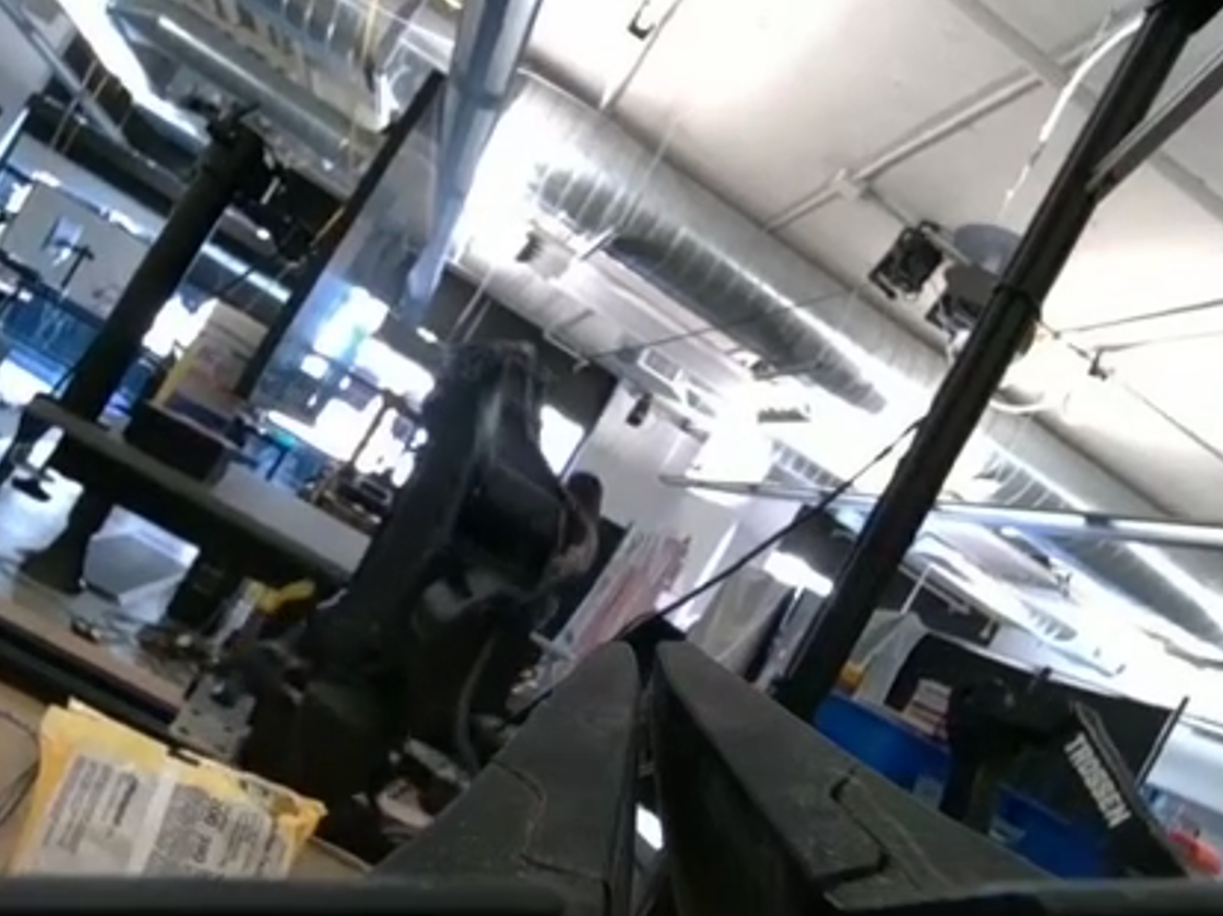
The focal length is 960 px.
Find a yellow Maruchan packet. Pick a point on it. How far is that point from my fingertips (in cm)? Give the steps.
Where the fingertips would meet: at (649, 699), depth: about 11.0 cm
Yellow Maruchan packet: at (143, 814), depth: about 36.8 cm
Forward = object depth - fingertip depth = 36.8 - 11.0 = 25.8 cm
Right of the fingertips: about -17.1 cm
Down from the fingertips: about 9.0 cm
Total distance = sqrt(forward^2 + right^2 + down^2) = sqrt(25.8^2 + (-17.1)^2 + 9.0^2) = 32.2 cm
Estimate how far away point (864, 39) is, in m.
3.167
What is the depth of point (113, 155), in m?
4.917
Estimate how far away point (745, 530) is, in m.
5.333
